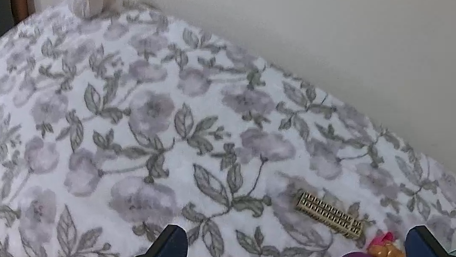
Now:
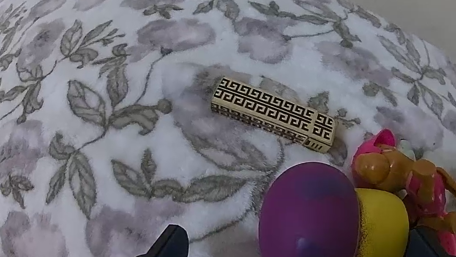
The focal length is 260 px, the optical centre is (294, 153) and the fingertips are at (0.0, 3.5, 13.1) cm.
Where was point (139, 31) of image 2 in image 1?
[242, 135]
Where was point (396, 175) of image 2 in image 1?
out of view
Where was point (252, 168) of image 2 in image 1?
[316, 245]
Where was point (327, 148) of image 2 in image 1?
[356, 238]
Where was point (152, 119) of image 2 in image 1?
[260, 208]
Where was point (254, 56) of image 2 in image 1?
[319, 174]
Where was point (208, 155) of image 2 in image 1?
[293, 235]
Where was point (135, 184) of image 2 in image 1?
[250, 246]
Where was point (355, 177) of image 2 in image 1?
[371, 256]
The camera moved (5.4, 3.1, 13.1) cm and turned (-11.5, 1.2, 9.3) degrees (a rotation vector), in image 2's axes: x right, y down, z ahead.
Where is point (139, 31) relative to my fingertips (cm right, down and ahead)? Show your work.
In image 1: (242, 135)
Lens distortion: too large to triangulate
Depth ≈ 17.5 cm
Right of the camera ≈ -13.2 cm
Down from the camera ≈ -10.3 cm
Offset = (right, down, depth) − fingertips = (-13.2, -10.3, 17.5) − (0.0, 3.5, 13.1) = (-13.2, -13.8, 4.4) cm
Between the fingers? no
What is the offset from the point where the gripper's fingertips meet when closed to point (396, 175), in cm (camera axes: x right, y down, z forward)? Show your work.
In image 1: out of view, so can't triangulate
Depth ≈ 13.5 cm
Right of the camera ≈ 5.6 cm
Down from the camera ≈ 1.3 cm
Offset = (right, down, depth) − fingertips = (5.6, 1.3, 13.5) − (0.0, 3.5, 13.1) = (5.6, -2.2, 0.4) cm
Between the fingers? no
